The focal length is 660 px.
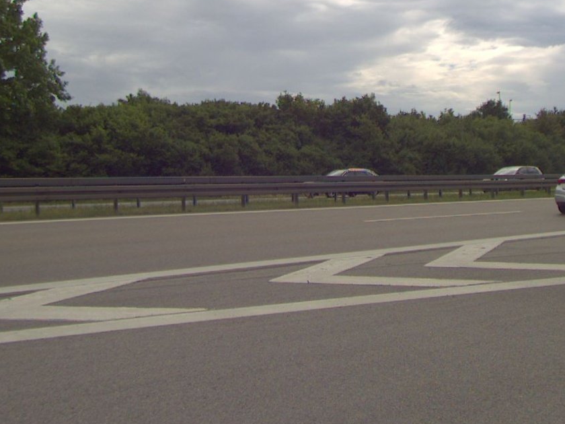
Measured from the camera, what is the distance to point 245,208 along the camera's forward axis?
684 inches

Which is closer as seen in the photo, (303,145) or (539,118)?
(303,145)

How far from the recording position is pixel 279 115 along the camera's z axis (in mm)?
48698

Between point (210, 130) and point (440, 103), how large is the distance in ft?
115

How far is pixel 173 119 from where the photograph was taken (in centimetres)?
3976

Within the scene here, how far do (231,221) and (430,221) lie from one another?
424 centimetres

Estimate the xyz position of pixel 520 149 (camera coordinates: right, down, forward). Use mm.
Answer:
(21802, -5544, 60863)

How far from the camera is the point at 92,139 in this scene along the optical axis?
3664 centimetres

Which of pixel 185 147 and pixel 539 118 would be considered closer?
pixel 185 147

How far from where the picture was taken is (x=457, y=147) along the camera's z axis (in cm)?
5392

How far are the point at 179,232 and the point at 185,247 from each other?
169 centimetres

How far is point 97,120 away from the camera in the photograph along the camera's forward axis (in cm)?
3830

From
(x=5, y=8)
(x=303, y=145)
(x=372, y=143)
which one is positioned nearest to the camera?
(x=5, y=8)

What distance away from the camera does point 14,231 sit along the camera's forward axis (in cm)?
1188

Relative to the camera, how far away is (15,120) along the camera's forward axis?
118ft

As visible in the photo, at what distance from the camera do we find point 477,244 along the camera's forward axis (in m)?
10.7

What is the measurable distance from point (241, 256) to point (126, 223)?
5115 mm

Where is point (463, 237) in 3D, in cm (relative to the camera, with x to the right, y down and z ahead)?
(312, 42, 1155)

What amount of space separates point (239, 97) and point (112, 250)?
138 ft

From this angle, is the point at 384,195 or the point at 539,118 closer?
the point at 384,195

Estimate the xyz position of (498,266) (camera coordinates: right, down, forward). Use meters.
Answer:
(2.82, 0.68, 8.82)

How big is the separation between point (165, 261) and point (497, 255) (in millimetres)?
4745

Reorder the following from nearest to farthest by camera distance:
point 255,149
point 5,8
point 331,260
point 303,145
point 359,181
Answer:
point 331,260 → point 359,181 → point 5,8 → point 255,149 → point 303,145
